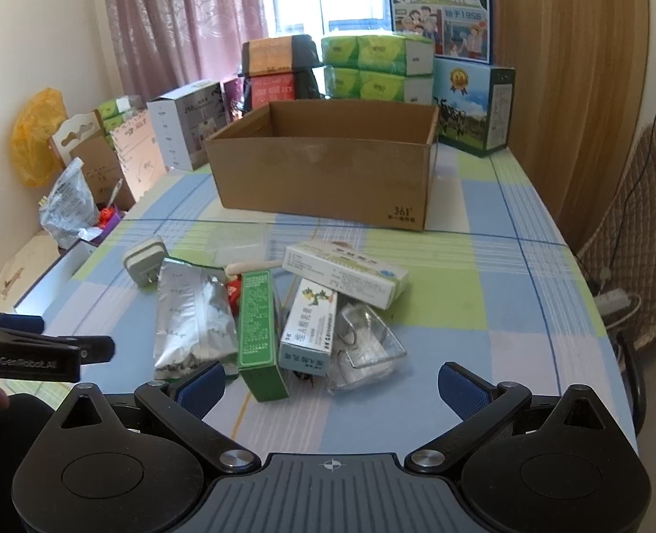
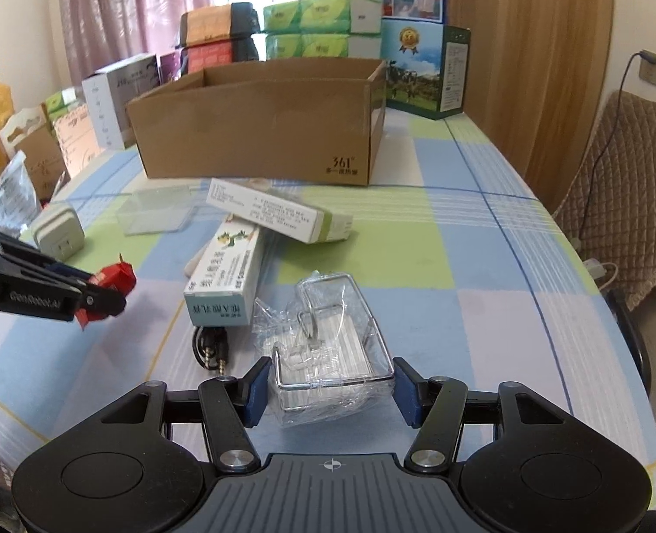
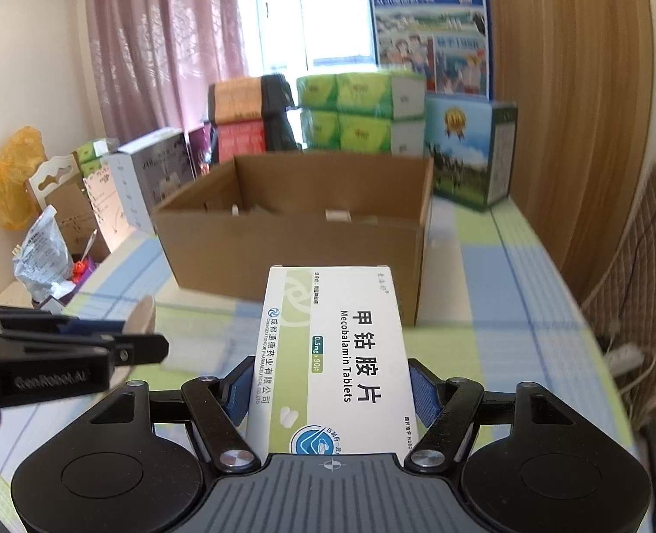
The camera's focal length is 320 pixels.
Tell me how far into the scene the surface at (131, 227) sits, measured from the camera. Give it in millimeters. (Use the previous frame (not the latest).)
I'd say 339 millimeters.

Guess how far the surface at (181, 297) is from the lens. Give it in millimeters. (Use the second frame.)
253 millimeters, roughly.

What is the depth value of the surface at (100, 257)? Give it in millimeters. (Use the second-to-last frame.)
Its depth is about 301 millimeters.

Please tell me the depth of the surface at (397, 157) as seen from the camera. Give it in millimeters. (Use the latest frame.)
441 millimeters, roughly.

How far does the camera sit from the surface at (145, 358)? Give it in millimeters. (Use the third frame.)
157 millimeters.

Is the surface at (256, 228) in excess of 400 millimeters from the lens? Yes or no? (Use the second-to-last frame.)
No.

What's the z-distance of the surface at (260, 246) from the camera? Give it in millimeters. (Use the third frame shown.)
It's about 340 millimeters away.

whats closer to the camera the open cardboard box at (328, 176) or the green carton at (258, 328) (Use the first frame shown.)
The green carton is closest.

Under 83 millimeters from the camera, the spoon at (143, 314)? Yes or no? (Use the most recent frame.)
No.

